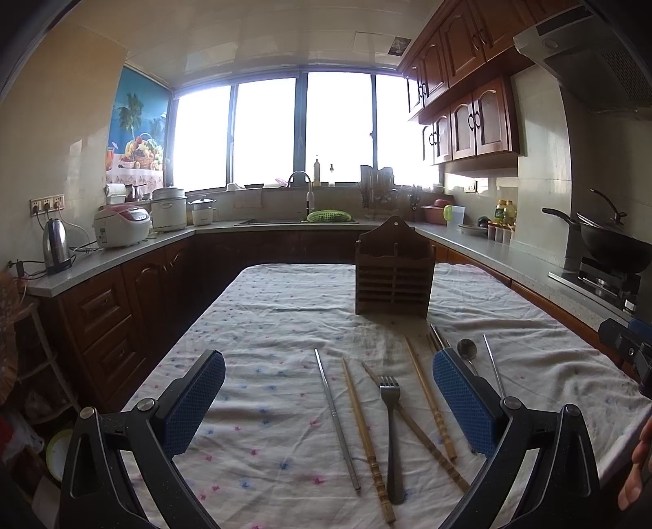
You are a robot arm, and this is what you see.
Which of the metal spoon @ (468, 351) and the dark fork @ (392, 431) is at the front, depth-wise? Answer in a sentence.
The nearer to the camera, of the metal spoon @ (468, 351) and the dark fork @ (392, 431), is the dark fork.
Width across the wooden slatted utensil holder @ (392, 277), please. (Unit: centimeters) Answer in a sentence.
Side to side, the width of the wooden slatted utensil holder @ (392, 277) is about 14.4 cm.
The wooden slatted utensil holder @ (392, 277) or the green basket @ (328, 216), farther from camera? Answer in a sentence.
Out of the wooden slatted utensil holder @ (392, 277) and the green basket @ (328, 216), the one further from the camera is the green basket.
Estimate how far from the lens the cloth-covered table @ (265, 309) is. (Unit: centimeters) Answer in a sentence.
Relative to the camera, the cloth-covered table @ (265, 309) sits at a depth of 48.6 cm.
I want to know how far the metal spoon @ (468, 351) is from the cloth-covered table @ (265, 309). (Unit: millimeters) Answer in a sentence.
The metal spoon @ (468, 351) and the cloth-covered table @ (265, 309) are 375 mm apart.
